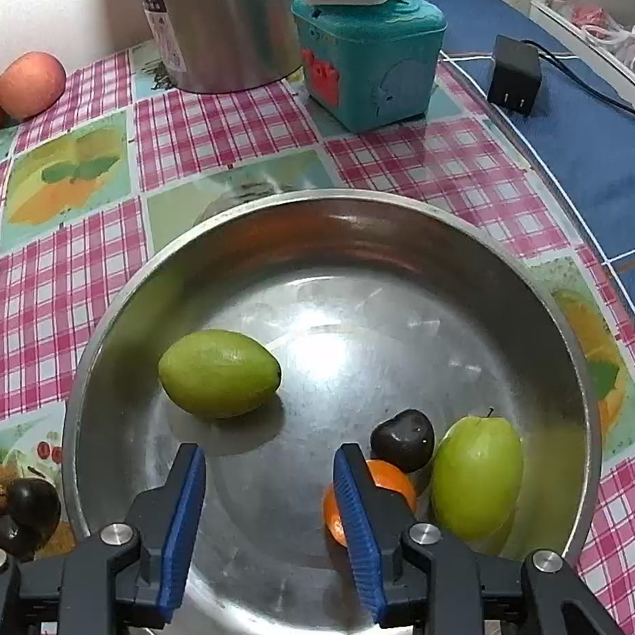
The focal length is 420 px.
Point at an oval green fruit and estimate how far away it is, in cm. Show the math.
Position in the image: (216, 373)
Edge pixels: (182, 337), (253, 409)
Size in pixels = sqrt((253 - 182)^2 + (409 - 337)^2) = 101 px
Physical size ≈ 4.3 cm
Depth = focal length * physical size / size in pixels = 420 * 4.3 / 101 = 17.9 cm
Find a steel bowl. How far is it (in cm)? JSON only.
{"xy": [384, 305], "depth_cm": 20.3}
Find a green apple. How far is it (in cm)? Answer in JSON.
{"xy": [479, 456], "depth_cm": 13.8}
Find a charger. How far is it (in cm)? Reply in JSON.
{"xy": [517, 72], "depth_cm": 21.4}
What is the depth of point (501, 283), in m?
0.173
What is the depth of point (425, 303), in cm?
19.9
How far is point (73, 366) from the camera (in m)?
0.217
